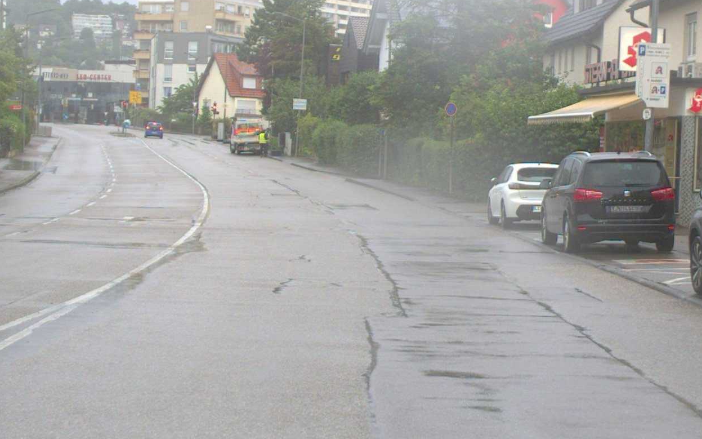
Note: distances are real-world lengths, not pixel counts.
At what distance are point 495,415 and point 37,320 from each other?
6.99 metres

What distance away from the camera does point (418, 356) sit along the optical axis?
1559cm

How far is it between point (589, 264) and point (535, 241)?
6.73 m

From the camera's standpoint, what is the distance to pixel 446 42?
258ft

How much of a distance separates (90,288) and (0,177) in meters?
46.2

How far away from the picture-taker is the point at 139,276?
24184mm

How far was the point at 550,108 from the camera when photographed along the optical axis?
197 ft

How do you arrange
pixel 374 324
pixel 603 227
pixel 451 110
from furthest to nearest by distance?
pixel 451 110
pixel 603 227
pixel 374 324

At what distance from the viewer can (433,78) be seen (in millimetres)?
77983

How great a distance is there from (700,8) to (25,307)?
3719cm

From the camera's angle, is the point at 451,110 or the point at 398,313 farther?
the point at 451,110

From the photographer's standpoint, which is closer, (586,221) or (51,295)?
(51,295)

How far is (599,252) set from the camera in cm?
3223

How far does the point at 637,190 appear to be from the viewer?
32.4 m

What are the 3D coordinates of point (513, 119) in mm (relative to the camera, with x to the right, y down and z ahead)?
(5060, -3076, 60015)

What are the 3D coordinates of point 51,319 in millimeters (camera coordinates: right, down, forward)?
(-2739, 913, 17663)

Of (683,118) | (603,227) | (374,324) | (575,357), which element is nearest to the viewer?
(575,357)

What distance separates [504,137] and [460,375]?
152 ft

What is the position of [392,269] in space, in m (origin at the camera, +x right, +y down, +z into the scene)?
(0.57, 0.69, 26.87)

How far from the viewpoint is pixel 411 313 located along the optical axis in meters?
20.0

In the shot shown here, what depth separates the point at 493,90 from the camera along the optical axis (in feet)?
245

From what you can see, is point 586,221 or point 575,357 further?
point 586,221

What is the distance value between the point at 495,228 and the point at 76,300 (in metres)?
21.2
